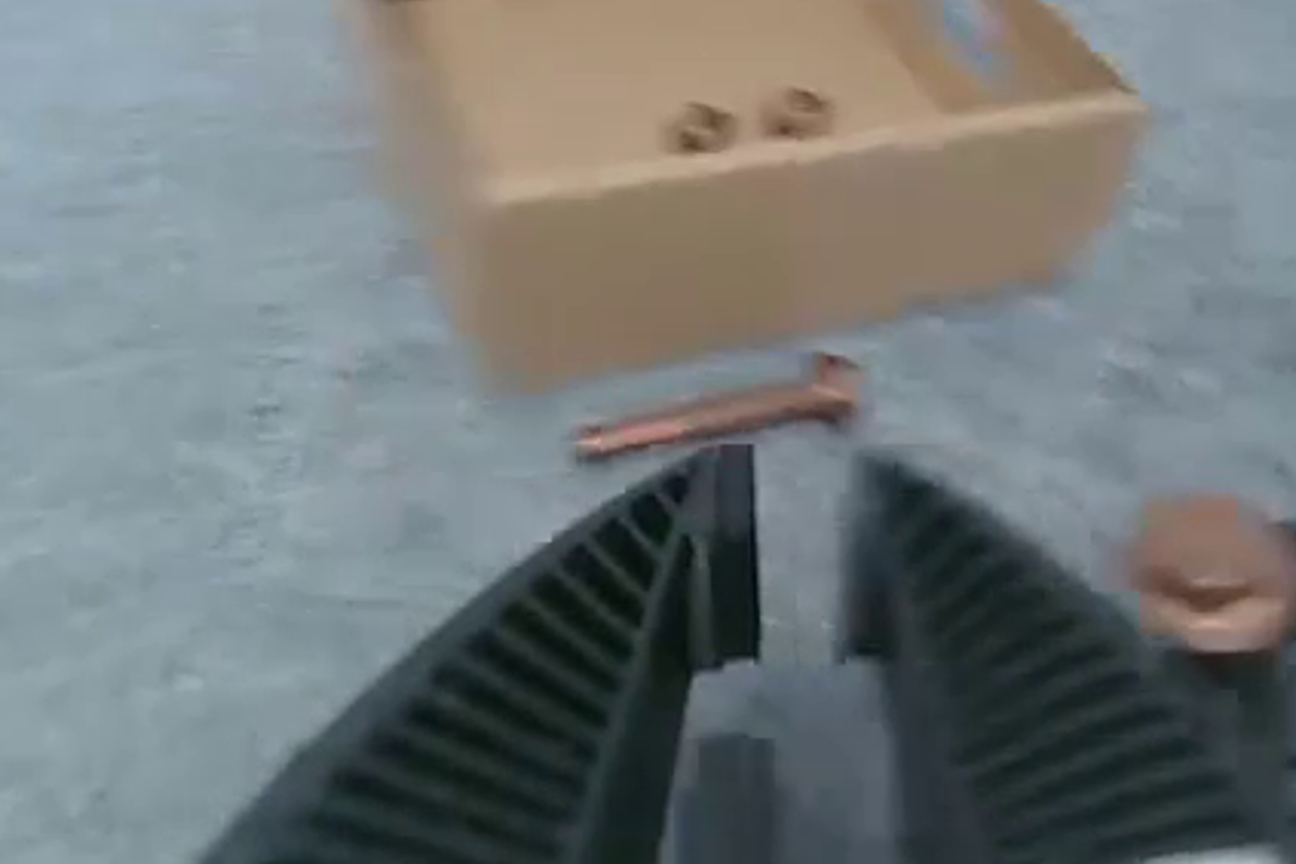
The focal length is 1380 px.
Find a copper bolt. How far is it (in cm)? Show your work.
Pixel: (828, 399)
Edges: (616, 419), (862, 384)
Size in pixels = √((862 - 616)² + (419 - 384)²) = 248 px
True size ≈ 6.4 cm
Depth = focal length · true size / size in pixels = 1380 · 6.4 / 248 = 35.6 cm
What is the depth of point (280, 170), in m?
0.401
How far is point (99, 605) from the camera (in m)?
0.292
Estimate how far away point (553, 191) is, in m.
0.316
